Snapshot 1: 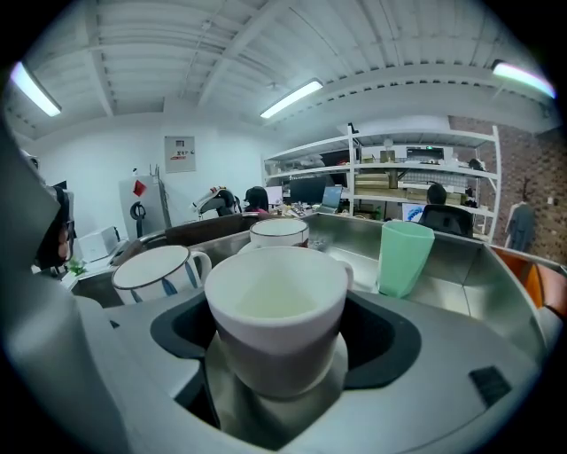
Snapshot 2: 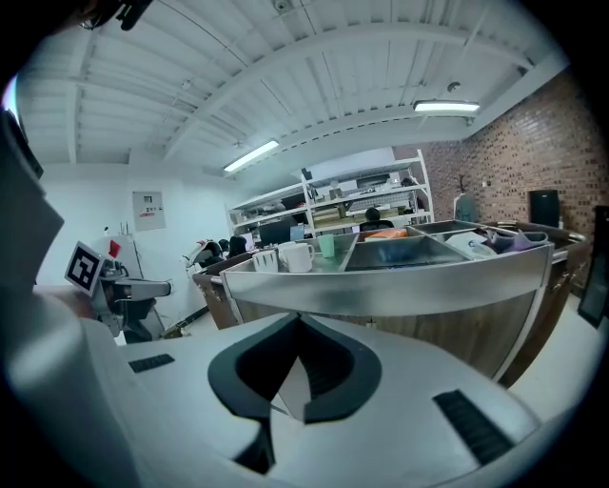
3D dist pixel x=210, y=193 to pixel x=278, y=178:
1.69 m
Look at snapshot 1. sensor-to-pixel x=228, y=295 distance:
0.07 m
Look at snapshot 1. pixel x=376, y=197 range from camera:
1.44 m
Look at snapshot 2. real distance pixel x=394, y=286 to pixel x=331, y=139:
3.24 m
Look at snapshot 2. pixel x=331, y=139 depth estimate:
2.60 m
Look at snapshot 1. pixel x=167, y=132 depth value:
1.43 m
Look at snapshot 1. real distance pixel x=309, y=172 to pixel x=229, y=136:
1.69 m
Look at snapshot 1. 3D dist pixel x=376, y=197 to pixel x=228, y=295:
1.88 m
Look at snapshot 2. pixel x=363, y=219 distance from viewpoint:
2.09 m
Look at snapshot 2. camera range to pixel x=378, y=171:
2.16 m
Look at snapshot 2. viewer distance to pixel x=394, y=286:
0.18 m
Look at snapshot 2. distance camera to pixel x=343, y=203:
2.34 m
